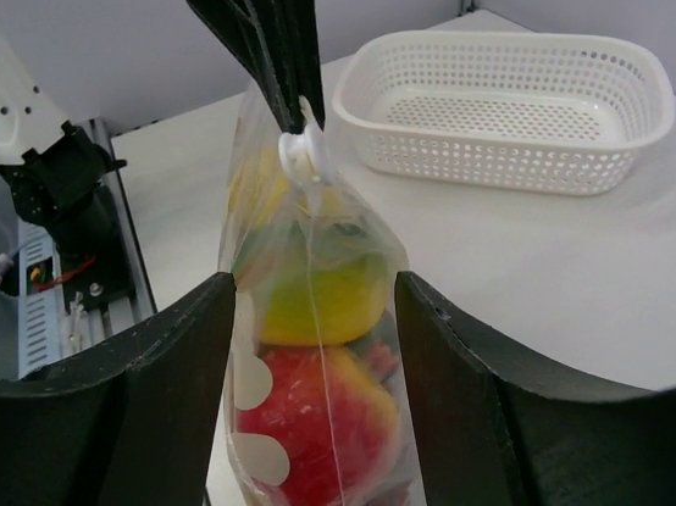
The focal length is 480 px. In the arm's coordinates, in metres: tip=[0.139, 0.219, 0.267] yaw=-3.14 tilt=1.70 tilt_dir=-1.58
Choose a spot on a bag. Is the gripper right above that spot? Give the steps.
Bag: pixel (315, 348)
Spot straight below the gripper: (324, 338)
Offset right in the picture: about -0.004 m
Offset up in the picture: about -0.001 m
Picture right, in the arm's axes = (cos(yaw), sin(yaw)) = (cos(-3.14), sin(-3.14)) = (-1.000, -0.002)
Picture up, in the arm's axes = (-sin(yaw), cos(yaw)) = (0.002, -1.000)
Move = offset right * picture right + offset up * picture up = -0.004 * (-1.000, -0.002) + (-0.001) * (0.002, -1.000) = (0.004, 0.001) m
New position = tip + move = (0.139, 0.219) + (0.004, 0.001) = (0.143, 0.220) m
Distance to move = sqrt(0.004^2 + 0.001^2) = 0.004 m
Lined up (within 0.02 m)? 0.004 < 0.02, so yes
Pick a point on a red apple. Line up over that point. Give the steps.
Red apple: pixel (316, 410)
Spot straight below the gripper: (324, 338)
Offset right in the picture: about -0.005 m
Offset up in the picture: about -0.016 m
Picture right, in the arm's axes = (cos(yaw), sin(yaw)) = (cos(-3.14), sin(-3.14)) = (-1.000, -0.002)
Picture up, in the arm's axes = (-sin(yaw), cos(yaw)) = (0.002, -1.000)
Move = offset right * picture right + offset up * picture up = -0.005 * (-1.000, -0.002) + (-0.016) * (0.002, -1.000) = (0.005, 0.016) m
New position = tip + move = (0.139, 0.219) + (0.005, 0.016) = (0.144, 0.235) m
Distance to move = sqrt(0.005^2 + 0.016^2) = 0.017 m
Lined up already (within 0.02 m)? 0.017 < 0.02, so yes
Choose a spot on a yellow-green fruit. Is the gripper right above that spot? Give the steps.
Yellow-green fruit: pixel (308, 293)
Spot straight below the gripper: (324, 338)
Offset right in the picture: about -0.004 m
Offset up in the picture: about 0.010 m
Picture right, in the arm's axes = (cos(yaw), sin(yaw)) = (cos(-3.14), sin(-3.14)) = (-1.000, -0.002)
Picture up, in the arm's axes = (-sin(yaw), cos(yaw)) = (0.002, -1.000)
Move = offset right * picture right + offset up * picture up = -0.004 * (-1.000, -0.002) + 0.010 * (0.002, -1.000) = (0.004, -0.010) m
New position = tip + move = (0.139, 0.219) + (0.004, -0.010) = (0.143, 0.209) m
Distance to move = sqrt(0.004^2 + (-0.010)^2) = 0.011 m
Lined up (within 0.02 m)? 0.011 < 0.02, so yes
